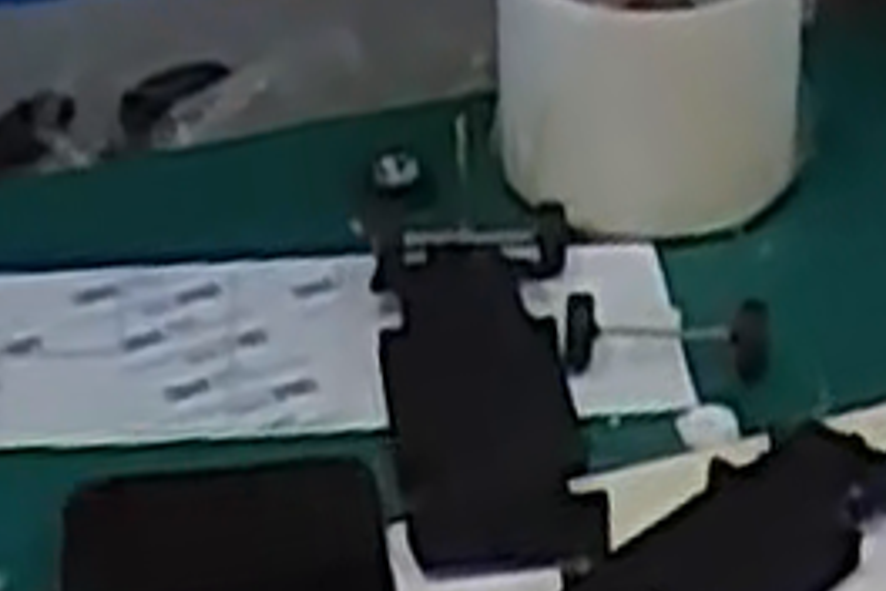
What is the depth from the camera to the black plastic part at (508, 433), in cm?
62.7
